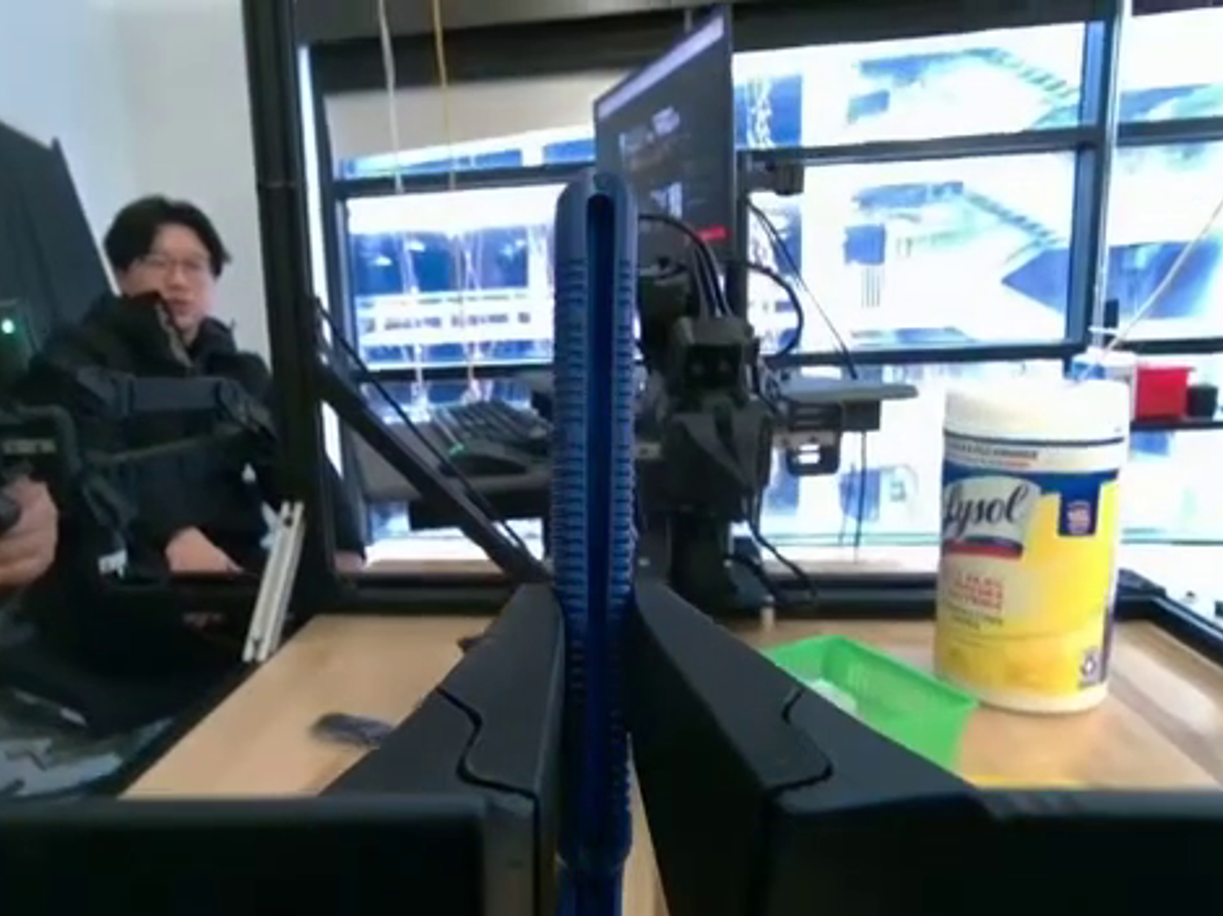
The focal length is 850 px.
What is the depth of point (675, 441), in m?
0.573
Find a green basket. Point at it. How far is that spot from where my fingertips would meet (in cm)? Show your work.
Where the fingertips would meet: pixel (603, 614), depth ≈ 10.9 cm
Green basket: pixel (917, 711), depth ≈ 47.6 cm
Forward = object depth - fingertip depth = 47.6 - 10.9 = 36.7 cm
Right of the fingertips ≈ 21.3 cm
Down from the fingertips ≈ 11.8 cm
Distance = sqrt(forward^2 + right^2 + down^2) = sqrt(36.7^2 + 21.3^2 + 11.8^2) = 44.0 cm
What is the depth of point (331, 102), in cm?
350.7
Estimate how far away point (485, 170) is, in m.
3.469
